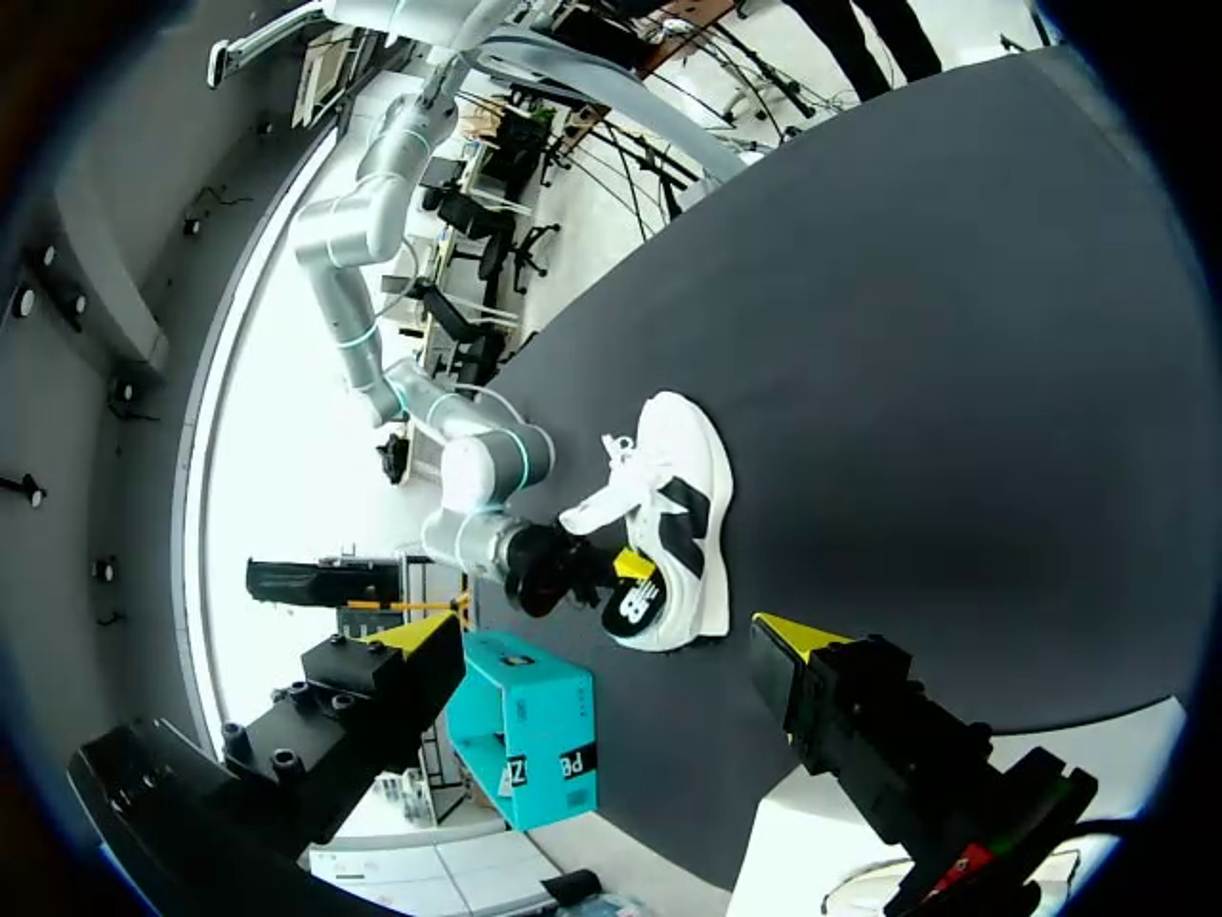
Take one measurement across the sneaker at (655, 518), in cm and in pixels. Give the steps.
True size ≈ 23.4 cm
Edge pixels: (622, 438), (705, 635)
Apparent size = √((705 − 622)² + (635 − 438)²) = 214 px
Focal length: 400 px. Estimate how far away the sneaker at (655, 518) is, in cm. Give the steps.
Depth = focal length × true size / apparent size = 400 × 23.4 / 214 = 43.7 cm
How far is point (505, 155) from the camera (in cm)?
335.4
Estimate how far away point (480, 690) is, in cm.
82.8
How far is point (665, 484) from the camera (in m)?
0.406
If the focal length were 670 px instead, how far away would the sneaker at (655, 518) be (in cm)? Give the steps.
Depth = focal length × true size / apparent size = 670 × 23.4 / 214 = 73.3 cm
